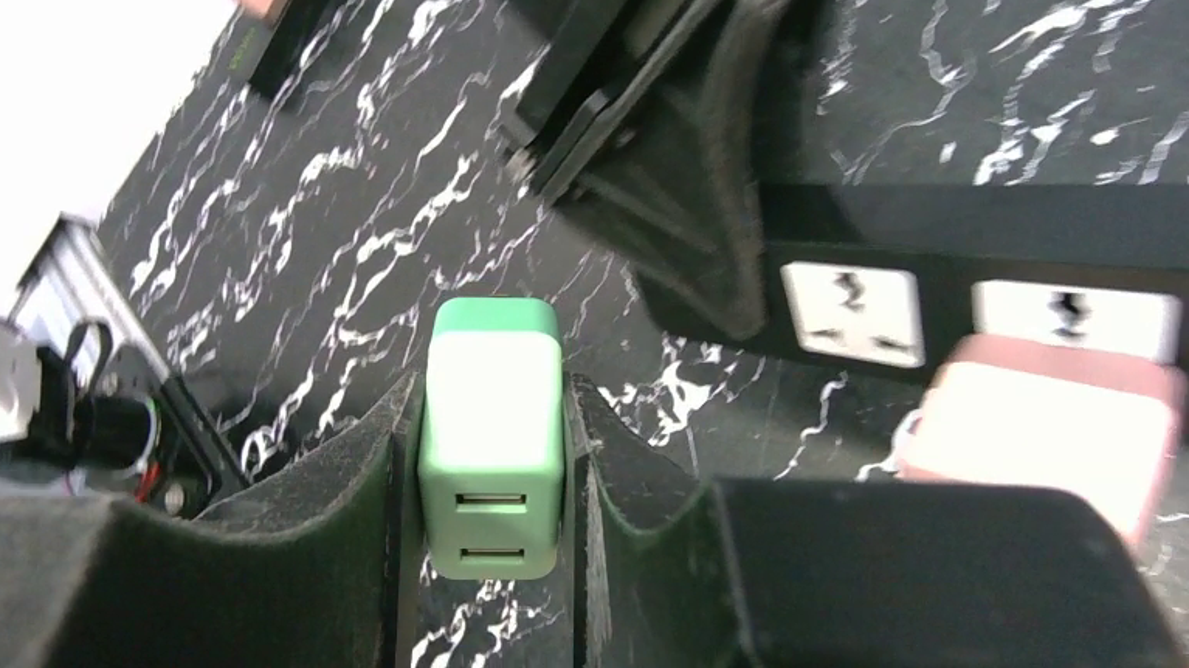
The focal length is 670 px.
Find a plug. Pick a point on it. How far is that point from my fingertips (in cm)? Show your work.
Where the fingertips would meet: at (497, 384), depth ≈ 14.9 cm
Plug: at (492, 417), depth ≈ 11.2 cm
Forward = object depth - fingertip depth = 11.2 - 14.9 = -3.7 cm
Right of the fingertips ≈ 0.1 cm
Down from the fingertips ≈ 0.1 cm
Distance = √(forward² + right² + down²) = √((-3.7)² + 0.1² + 0.1²) = 3.7 cm
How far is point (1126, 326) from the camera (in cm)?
14.2
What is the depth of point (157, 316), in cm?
59.8
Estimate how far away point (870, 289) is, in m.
0.180
